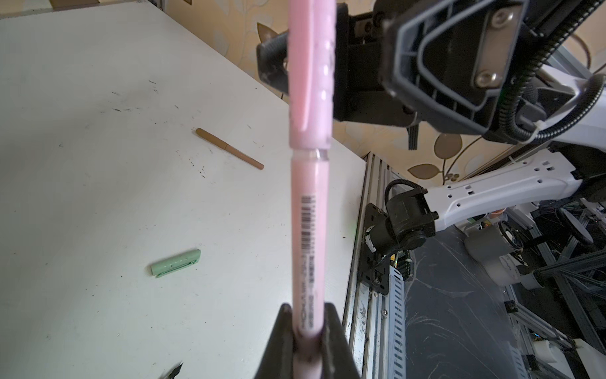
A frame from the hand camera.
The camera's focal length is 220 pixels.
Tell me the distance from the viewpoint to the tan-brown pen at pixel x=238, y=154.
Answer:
Roughly 17.3 inches.
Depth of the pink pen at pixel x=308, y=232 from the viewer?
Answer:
It's 2.6 inches away.
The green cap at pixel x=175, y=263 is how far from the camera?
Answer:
Close to 11.5 inches.
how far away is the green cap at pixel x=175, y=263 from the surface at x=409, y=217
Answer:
Close to 14.6 inches.
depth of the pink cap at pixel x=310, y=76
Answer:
Maybe 2.3 inches.
